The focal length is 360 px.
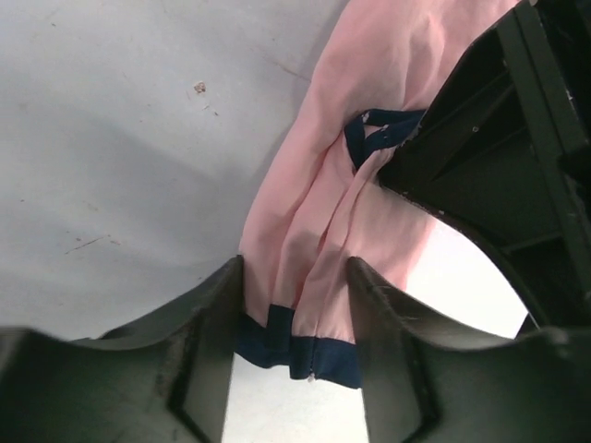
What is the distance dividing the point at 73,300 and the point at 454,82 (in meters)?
0.155

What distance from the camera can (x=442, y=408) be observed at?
0.059 meters

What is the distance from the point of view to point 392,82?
0.503 ft

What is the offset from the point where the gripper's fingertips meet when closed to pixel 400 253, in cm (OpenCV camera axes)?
(5.0, -0.4, 2.0)

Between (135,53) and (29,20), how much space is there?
3.1 centimetres

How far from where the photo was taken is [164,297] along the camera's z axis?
5.70 inches

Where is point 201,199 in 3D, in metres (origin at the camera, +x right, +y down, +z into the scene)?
(-0.039, -0.010, 0.143)

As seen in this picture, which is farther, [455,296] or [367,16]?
[455,296]

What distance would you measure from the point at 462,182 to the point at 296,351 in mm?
90

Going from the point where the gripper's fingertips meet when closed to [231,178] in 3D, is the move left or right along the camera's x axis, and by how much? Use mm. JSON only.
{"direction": "left", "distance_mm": 25}

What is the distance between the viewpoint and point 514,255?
0.090m

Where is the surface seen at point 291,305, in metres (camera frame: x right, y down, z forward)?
(-0.003, 0.033, 0.146)

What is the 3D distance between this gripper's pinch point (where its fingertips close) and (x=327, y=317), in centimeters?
2.5

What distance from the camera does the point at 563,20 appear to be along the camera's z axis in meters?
0.086

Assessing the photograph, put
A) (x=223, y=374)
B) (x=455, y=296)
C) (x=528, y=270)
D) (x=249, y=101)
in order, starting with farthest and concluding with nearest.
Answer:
(x=455, y=296) > (x=249, y=101) > (x=223, y=374) > (x=528, y=270)

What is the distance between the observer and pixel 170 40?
129 mm

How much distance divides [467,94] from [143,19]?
115 millimetres

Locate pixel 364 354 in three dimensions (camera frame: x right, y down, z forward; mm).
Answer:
(20, 40, 112)

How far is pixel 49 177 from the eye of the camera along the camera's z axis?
0.122 metres

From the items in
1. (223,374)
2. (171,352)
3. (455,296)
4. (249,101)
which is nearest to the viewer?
(171,352)

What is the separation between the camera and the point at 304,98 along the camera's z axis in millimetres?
152

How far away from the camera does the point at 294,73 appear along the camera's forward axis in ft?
0.488

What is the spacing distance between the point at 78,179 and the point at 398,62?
0.436 feet

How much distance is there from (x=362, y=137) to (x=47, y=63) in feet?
0.381

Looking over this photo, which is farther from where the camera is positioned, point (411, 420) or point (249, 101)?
point (249, 101)

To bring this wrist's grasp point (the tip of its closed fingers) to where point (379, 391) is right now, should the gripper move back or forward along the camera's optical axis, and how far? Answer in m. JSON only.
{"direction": "back", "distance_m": 0.057}

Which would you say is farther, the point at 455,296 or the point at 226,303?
the point at 455,296
